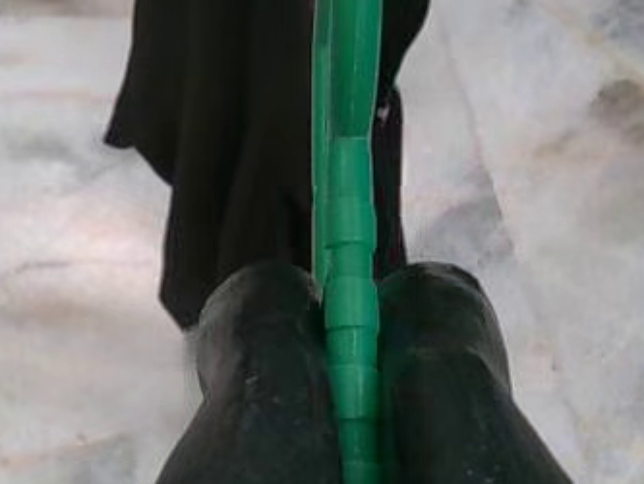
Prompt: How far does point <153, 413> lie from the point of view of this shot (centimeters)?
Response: 77.3

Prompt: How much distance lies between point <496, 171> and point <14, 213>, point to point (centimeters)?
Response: 55.6

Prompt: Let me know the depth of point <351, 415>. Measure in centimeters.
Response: 7.2

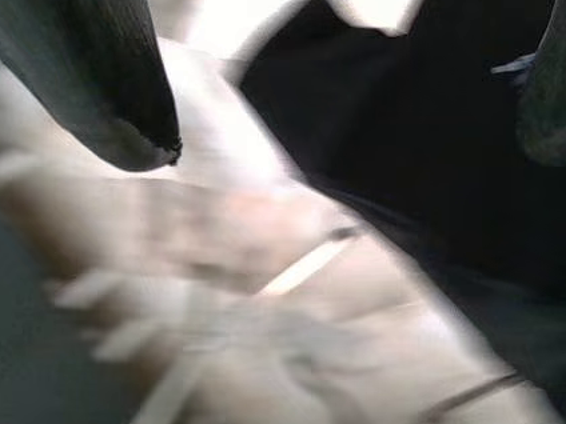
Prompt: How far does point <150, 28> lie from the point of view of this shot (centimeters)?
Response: 7.9

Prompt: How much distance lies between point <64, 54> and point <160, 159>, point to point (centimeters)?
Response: 3.3

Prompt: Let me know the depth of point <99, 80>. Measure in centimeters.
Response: 6.9

